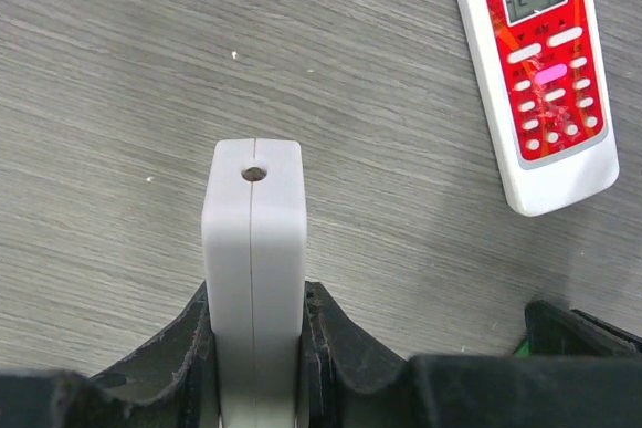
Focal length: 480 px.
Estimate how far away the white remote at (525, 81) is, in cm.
21.2
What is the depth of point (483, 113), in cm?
23.8
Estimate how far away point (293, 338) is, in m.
0.103
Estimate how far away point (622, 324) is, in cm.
28.4
